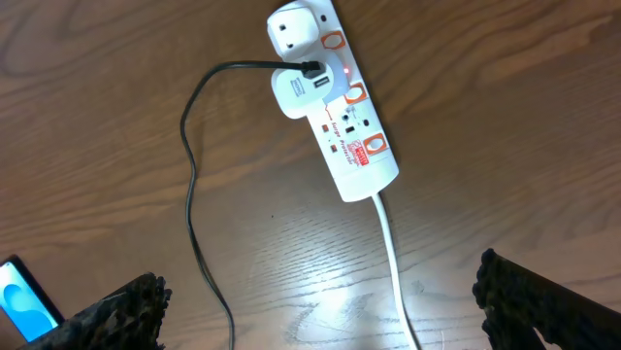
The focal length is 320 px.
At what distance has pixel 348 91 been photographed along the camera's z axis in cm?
30.7

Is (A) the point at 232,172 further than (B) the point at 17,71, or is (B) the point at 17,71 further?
(B) the point at 17,71

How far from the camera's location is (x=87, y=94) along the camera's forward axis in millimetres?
388

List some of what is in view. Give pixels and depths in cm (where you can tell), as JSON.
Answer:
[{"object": "white adapter", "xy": [302, 89], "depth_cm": 28.2}, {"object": "strip", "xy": [353, 146], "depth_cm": 31.6}, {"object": "small red light", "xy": [346, 71]}]

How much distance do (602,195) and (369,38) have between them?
0.915ft

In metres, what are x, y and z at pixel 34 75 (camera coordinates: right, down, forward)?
(-0.347, -0.124, 0.396)

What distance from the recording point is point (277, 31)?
0.31 meters

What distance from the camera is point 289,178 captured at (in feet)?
1.19

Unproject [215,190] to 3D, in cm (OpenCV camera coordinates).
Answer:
(-11.1, 2.0, 38.1)

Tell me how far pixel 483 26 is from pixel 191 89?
313 mm

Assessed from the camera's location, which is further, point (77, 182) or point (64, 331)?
point (77, 182)

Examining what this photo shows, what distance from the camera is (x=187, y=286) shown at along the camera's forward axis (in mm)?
414

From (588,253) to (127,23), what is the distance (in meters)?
0.56

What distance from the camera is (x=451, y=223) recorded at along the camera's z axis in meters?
0.34

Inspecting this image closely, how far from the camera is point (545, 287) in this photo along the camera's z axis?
0.07 metres

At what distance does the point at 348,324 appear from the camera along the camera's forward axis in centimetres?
38.3

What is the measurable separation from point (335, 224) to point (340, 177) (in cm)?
6.6
